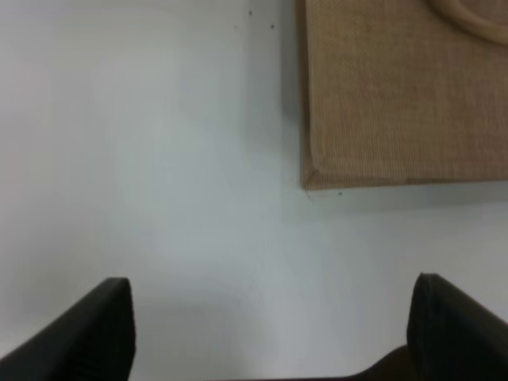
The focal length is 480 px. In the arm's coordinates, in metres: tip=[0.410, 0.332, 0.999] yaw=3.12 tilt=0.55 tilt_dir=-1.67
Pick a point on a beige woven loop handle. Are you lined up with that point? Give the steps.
Beige woven loop handle: pixel (463, 21)
Where the gripper would land: (245, 278)
Gap right in the image ≈ 0.172 m
Gap up in the image ≈ 0.202 m
Image right, in the arm's axes = (cos(yaw), sin(yaw)) = (cos(3.12), sin(3.12)) = (-1.000, 0.022)
Image up, in the arm's axes = (-sin(yaw), cos(yaw)) = (-0.022, -1.000)
Move = gap right · image right + gap up · image up = 0.172 · (-1.000, 0.022) + 0.202 · (-0.022, -1.000) = (-0.176, -0.198) m
Target = tip + move = (0.410, 0.332) + (-0.176, -0.198) = (0.234, 0.134) m
Distance to move = √((-0.176)² + (-0.198)²) = 0.265 m
Lined up (within 0.02 m)? 0.265 ≥ 0.02, so no
